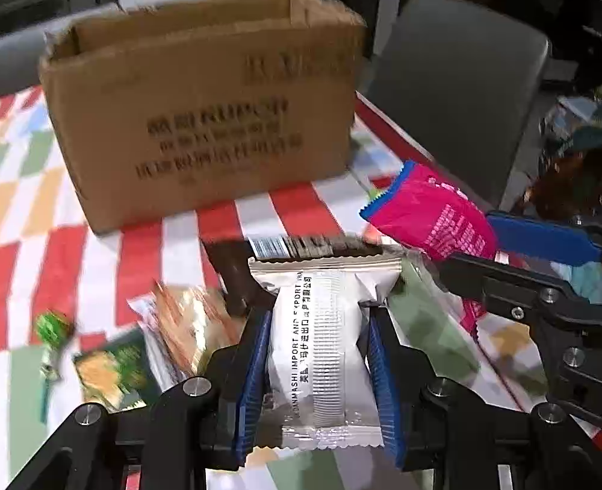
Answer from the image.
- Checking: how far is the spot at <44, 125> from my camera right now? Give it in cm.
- 41.6 centimetres or so.
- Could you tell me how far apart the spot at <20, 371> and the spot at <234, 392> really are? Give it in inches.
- 8.5 inches or so.
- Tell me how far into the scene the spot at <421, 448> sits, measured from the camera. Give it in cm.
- Estimated at 6.7 centimetres.
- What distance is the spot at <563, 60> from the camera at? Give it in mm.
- The camera is 2344 millimetres from the spot at <563, 60>.
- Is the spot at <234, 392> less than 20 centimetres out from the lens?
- yes
